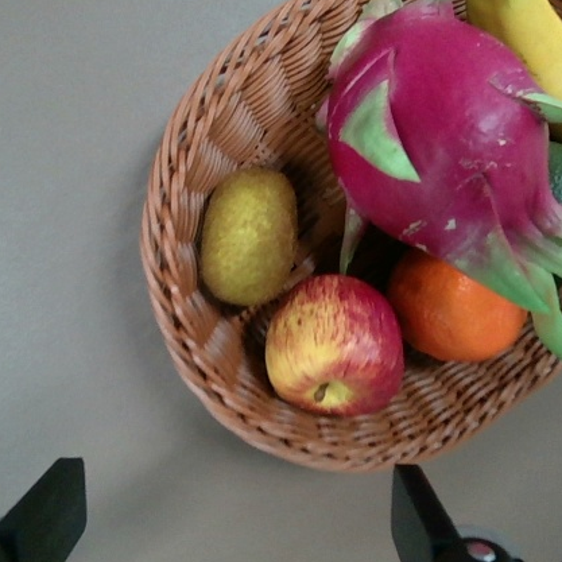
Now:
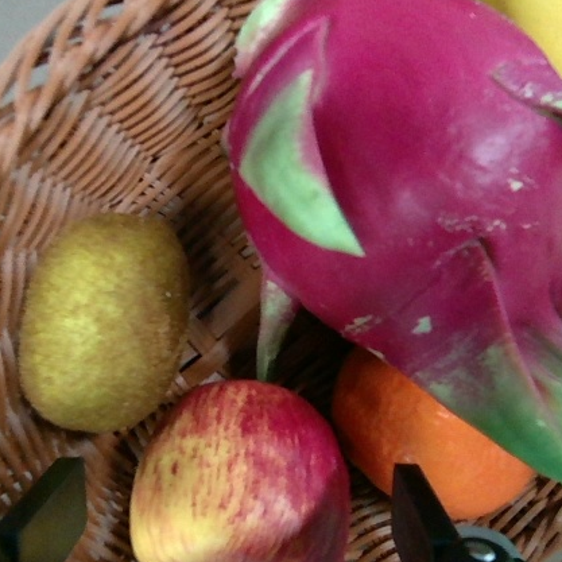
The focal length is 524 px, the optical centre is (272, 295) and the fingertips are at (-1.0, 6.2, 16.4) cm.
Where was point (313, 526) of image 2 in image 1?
[385, 351]
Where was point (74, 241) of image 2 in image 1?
[240, 184]
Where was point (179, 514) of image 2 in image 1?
[307, 344]
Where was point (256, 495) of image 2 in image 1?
[352, 331]
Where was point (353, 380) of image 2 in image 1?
[401, 276]
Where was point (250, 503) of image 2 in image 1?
[349, 336]
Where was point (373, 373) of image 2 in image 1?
[416, 268]
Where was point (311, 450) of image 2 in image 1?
[381, 311]
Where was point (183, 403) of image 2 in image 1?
[297, 288]
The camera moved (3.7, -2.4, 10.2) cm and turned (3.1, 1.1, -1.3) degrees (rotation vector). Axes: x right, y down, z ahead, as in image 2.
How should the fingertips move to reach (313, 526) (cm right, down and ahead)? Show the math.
In image 1: (385, 351)
Lens distortion: small
With the camera's turn undone = (385, 351) rotated by (-3.1, -1.1, 1.3) degrees = (374, 382)
Shift in y = 382 - 526 = -144 px
Pixels from centre = 382 - 295 = 87 px
Depth = (focal length × move down - pixels from centre × move ahead) / shift = (524 × (-2.4) - 87 × 10.2) / (-144) = (-1257.6 - 887.4) / (-144) = -2145 / (-144) = 14.9 cm
Right of the camera = (x - centre x) × depth / focal length = (313 - 272) × 14.9 / 524 = 1.2 cm
Down from the camera = (y - centre y) × depth / focal length = (526 - 295) × 14.9 / 524 = 6.6 cm
Offset = (right, down, depth) - fingertips = (1.2, 6.6, 14.9) - (-1.0, 6.2, 16.4) = (2.2, 0.4, -1.5) cm
Would closing now pinch that exact spot? maybe
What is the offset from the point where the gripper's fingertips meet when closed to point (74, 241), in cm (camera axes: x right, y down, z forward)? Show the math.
In image 1: (240, 184)
Lens distortion: small
With the camera's turn undone = (240, 184) rotated by (-3.1, -1.1, 1.3) degrees = (232, 212)
Shift in x = 232 - 74 = 158 px
Pixels from centre = 232 - 272 = -40 px
Depth = (focal length × move right - pixels from centre × move ahead) / shift = (524 × 3.7 - (-40) × 10.2) / 158 = (1938.8 - (-408)) / 158 = 2346.8 / 158 = 14.9 cm
Right of the camera = (x - centre x) × depth / focal length = (74 - 272) × 14.9 / 524 = -5.6 cm
Down from the camera = (y - centre y) × depth / focal length = (241 - 295) × 14.9 / 524 = -1.5 cm
Offset = (right, down, depth) - fingertips = (-5.6, -1.5, 14.9) - (-1.0, 6.2, 16.4) = (-4.6, -7.7, -1.5) cm
Would closing now pinch that exact spot? no
